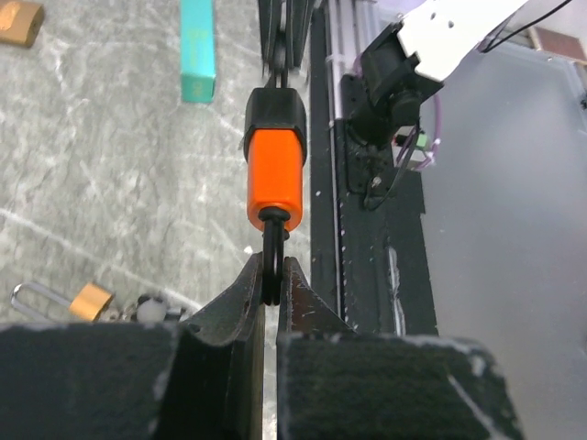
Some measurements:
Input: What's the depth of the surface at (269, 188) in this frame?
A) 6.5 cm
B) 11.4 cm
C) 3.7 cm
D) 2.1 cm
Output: B)
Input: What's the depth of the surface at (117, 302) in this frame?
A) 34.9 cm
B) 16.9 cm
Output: A)
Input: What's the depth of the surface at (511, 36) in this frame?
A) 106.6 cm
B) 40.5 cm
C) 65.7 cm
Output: C)
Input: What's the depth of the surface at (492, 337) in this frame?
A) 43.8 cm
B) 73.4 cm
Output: A)
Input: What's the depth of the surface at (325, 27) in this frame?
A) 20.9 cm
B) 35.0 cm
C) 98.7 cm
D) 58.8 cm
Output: D)
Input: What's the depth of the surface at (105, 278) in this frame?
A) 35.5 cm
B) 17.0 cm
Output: A)
